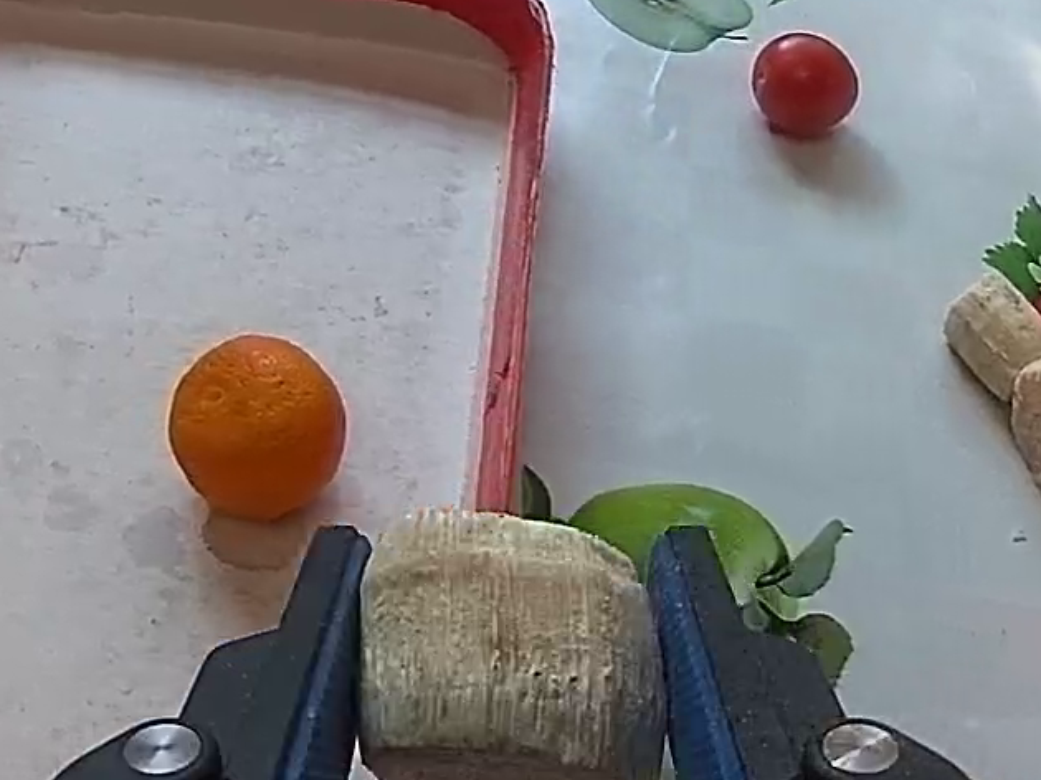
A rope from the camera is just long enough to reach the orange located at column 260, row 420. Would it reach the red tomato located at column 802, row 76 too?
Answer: No
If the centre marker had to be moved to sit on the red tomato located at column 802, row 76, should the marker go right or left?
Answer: Right
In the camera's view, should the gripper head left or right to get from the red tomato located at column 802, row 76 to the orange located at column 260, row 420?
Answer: Left
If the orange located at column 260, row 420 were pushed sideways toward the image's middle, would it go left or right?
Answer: Right
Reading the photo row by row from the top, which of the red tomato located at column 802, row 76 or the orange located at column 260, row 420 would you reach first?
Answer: The red tomato
